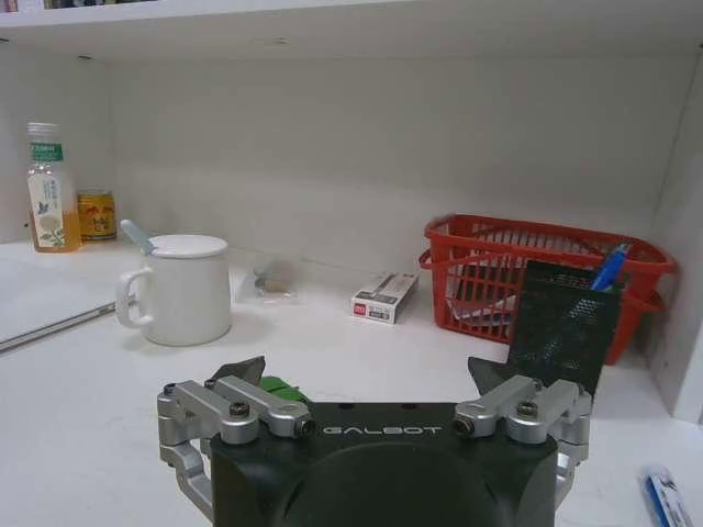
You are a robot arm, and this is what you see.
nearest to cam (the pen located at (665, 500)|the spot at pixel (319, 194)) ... The pen located at (665, 500).
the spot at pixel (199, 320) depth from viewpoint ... 43.0 cm.
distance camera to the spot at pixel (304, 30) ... 49.9 cm.
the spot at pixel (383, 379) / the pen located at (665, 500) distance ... 21.4 cm.
